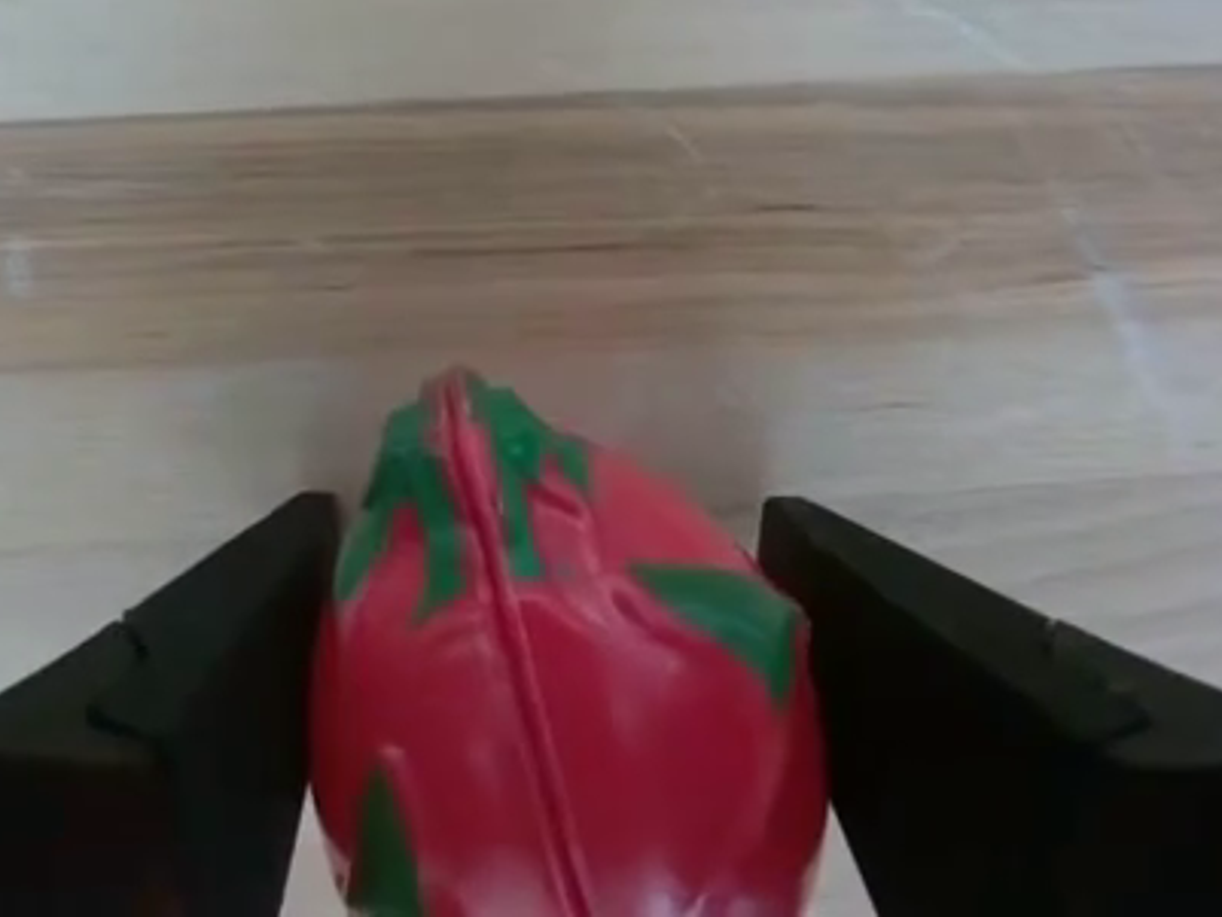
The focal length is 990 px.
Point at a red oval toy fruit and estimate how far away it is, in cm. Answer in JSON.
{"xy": [571, 754], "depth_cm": 6.9}
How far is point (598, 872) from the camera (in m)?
0.07
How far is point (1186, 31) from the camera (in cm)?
9.5
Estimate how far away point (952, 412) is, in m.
0.11
